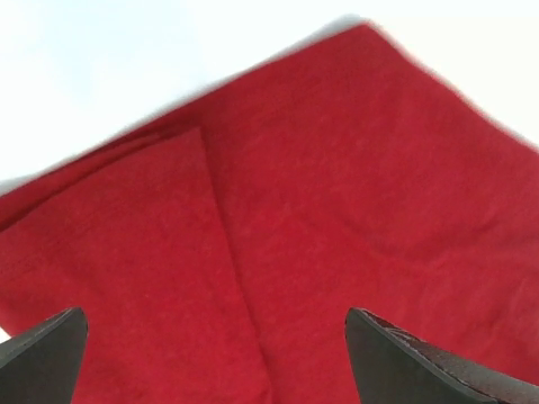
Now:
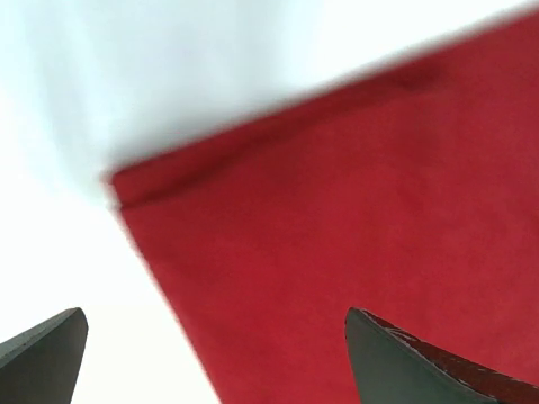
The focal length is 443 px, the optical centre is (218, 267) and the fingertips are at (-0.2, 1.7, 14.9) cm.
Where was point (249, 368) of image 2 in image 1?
[101, 386]
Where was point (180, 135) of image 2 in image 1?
out of view
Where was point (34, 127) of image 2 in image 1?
out of view
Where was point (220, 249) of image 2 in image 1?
[30, 283]
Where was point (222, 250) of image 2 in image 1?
[32, 284]
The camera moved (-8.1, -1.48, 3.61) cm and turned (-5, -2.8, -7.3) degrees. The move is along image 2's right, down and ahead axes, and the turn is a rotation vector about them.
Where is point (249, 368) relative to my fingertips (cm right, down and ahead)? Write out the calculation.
Match in image 1: (101, 386)
Lens distortion: small
Corrected for the turn = (101, 386) rotated by (5, 2.8, 7.3) degrees = (114, 330)
Parallax in x = 114 - 249 = -135 px
Pixels from centre = 114 - 218 = -104 px
Depth = (focal length * move right - pixels from centre * move ahead) / parallax = (443 * (-8.1) - (-104) * 3.61) / (-135) = (-3588.3 - (-375.44)) / (-135) = -3212.86 / (-135) = 23.8 cm
Right of the camera = (x - centre x) * depth / focal length = (249 - 218) * 23.8 / 443 = 1.7 cm
Down from the camera = (y - centre y) * depth / focal length = (368 - 267) * 23.8 / 443 = 5.4 cm
From the fingertips = (right, down, depth) - fingertips = (1.7, 5.4, 23.8) - (-0.2, 1.7, 14.9) = (1.9, 3.7, 8.9) cm
Would closing now pinch that exact spot? no
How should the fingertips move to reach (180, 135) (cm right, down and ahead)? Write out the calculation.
Match in image 1: out of view, so can't triangulate
Depth by eye ≈ 16.6 cm
Right of the camera = (x - centre x) * depth / focal length = (180 - 218) * 16.6 / 443 = -1.4 cm
Down from the camera = (y - centre y) * depth / focal length = (135 - 267) * 16.6 / 443 = -4.9 cm
From the fingertips = (right, down, depth) - fingertips = (-1.4, -4.9, 16.6) - (-0.2, 1.7, 14.9) = (-1.2, -6.6, 1.7) cm
Would closing now pinch that exact spot? no
